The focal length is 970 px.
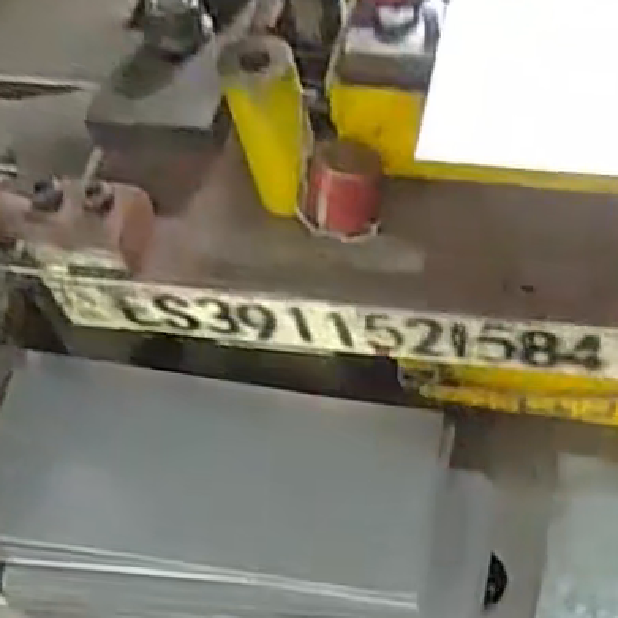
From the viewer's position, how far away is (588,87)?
521 mm

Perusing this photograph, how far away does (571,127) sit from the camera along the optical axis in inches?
19.93

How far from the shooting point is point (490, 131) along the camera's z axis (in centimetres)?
51.3

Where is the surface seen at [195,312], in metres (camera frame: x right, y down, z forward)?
(-0.066, 0.004, 0.611)

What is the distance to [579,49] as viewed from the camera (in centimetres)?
53.5

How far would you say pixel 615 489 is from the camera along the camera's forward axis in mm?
591

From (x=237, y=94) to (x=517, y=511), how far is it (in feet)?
0.970

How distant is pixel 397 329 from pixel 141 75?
238 mm

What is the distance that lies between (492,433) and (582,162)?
0.225 metres

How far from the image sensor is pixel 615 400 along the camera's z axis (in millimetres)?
588

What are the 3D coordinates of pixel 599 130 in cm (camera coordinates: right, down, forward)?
(15.0, -9.1, 50.2)

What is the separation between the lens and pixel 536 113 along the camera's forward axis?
516 millimetres

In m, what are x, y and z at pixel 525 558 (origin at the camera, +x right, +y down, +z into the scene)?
(0.135, 0.156, 0.584)

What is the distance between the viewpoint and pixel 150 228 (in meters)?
0.608

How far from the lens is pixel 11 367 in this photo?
0.617 metres

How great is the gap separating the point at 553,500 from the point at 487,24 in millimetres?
285
